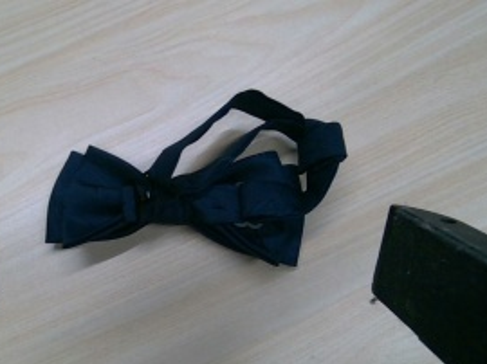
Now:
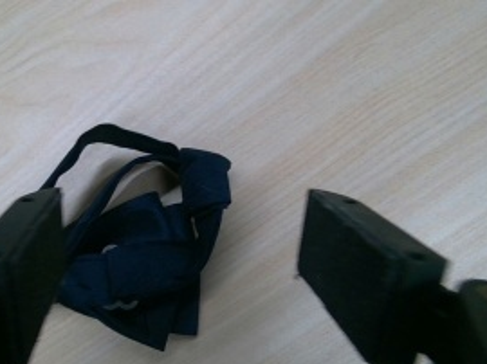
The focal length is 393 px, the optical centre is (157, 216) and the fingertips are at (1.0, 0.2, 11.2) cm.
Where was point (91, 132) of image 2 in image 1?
[238, 96]
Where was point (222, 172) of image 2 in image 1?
[340, 135]
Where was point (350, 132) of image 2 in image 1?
[428, 133]
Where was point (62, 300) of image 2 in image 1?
[194, 218]
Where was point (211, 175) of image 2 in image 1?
[331, 136]
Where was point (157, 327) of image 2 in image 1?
[273, 249]
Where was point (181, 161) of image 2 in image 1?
[305, 127]
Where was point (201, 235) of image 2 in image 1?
[311, 187]
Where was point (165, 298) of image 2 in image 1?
[278, 229]
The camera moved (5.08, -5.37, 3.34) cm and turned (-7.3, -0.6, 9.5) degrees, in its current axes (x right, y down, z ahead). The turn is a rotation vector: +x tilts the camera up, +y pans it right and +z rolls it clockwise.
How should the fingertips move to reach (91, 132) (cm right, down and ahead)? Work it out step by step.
Same point in image 1: (238, 96)
Lens distortion: small
Corrected for the turn = (238, 96) rotated by (7.3, 0.6, -9.5) degrees = (220, 26)
Shift in x = 220 - 91 = 129 px
Pixels from centre = 220 - 157 = 63 px
Depth = (focal length × move right - pixels from centre × move ahead) / shift = (393 × 5.08 - 63 × 3.34) / 129 = (1996.44 - 210.42) / 129 = 1786.02 / 129 = 13.8 cm
Right of the camera = (x - centre x) × depth / focal length = (91 - 157) × 13.8 / 393 = -2.3 cm
Down from the camera = (y - centre y) × depth / focal length = (132 - 216) × 13.8 / 393 = -2.9 cm
Offset = (right, down, depth) - fingertips = (-2.3, -2.9, 13.8) - (1.0, 0.2, 11.2) = (-3.3, -3.1, 2.6) cm
Between the fingers? no
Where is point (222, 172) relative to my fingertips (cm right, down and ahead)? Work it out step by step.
Same point in image 1: (340, 135)
Lens distortion: small
Corrected for the turn = (340, 135) rotated by (7.3, 0.6, -9.5) degrees = (332, 49)
Shift in y = 49 - 172 = -123 px
Pixels from centre = 49 - 216 = -167 px
Depth = (focal length × move down - pixels from centre × move ahead) / shift = (393 × (-5.37) - (-167) × 3.34) / (-123) = (-2110.41 - (-557.78)) / (-123) = -1552.63 / (-123) = 12.6 cm
Right of the camera = (x - centre x) × depth / focal length = (222 - 157) × 12.6 / 393 = 2.1 cm
Down from the camera = (y - centre y) × depth / focal length = (172 - 216) × 12.6 / 393 = -1.4 cm
Offset = (right, down, depth) - fingertips = (2.1, -1.4, 12.6) - (1.0, 0.2, 11.2) = (1.1, -1.6, 1.4) cm
Between the fingers? no
